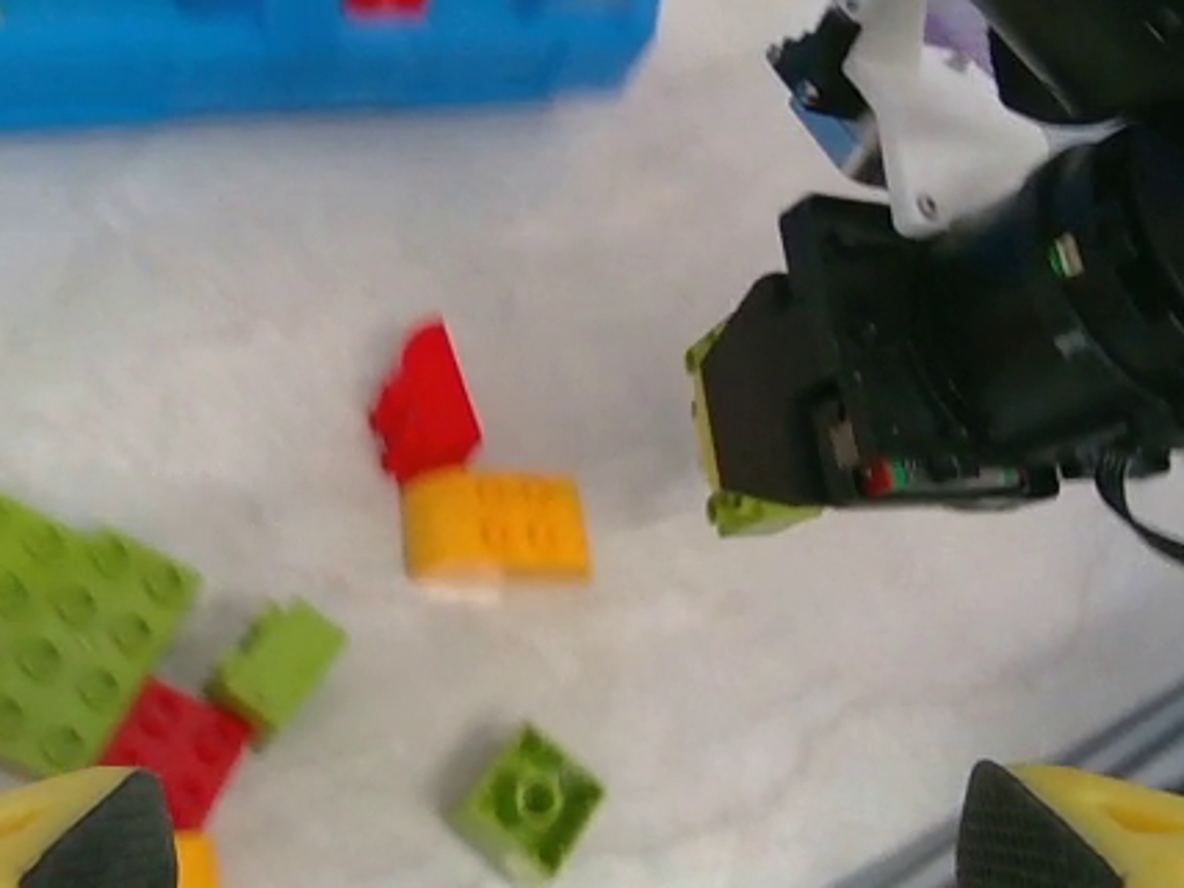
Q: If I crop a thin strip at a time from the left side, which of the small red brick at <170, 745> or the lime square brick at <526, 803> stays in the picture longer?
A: The lime square brick
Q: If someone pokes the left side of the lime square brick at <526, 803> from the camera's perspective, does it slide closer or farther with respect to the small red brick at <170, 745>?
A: Farther
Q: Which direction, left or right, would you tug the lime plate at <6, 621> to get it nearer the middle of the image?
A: Right
